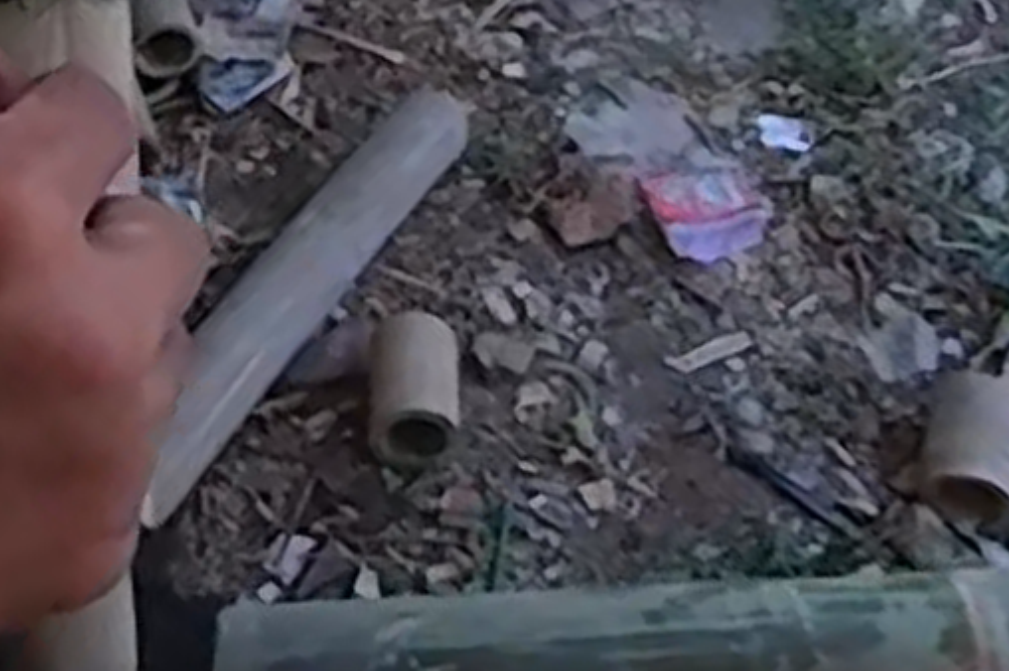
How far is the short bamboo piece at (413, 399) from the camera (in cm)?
115.8
